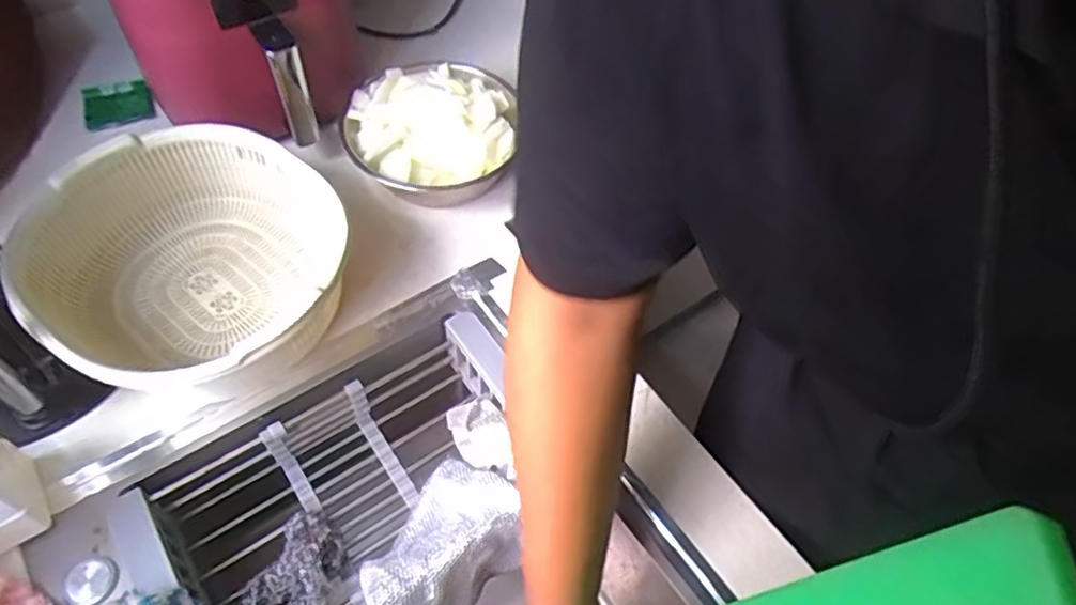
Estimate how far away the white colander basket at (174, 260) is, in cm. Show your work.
Opposite edges: (0, 260), (344, 260)
Real size ~ 33.1 cm
Apparent size = 344 - 0 = 344 px
Focal length ~ 680 px
Distance from the camera = focal length * real size / apparent size = 680 * 33.1 / 344 = 65.4 cm
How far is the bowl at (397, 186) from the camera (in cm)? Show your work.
Opposite edges: (339, 127), (515, 127)
Real size ~ 20.6 cm
Apparent size = 515 - 339 = 176 px
Distance from the camera = focal length * real size / apparent size = 680 * 20.6 / 176 = 79.6 cm
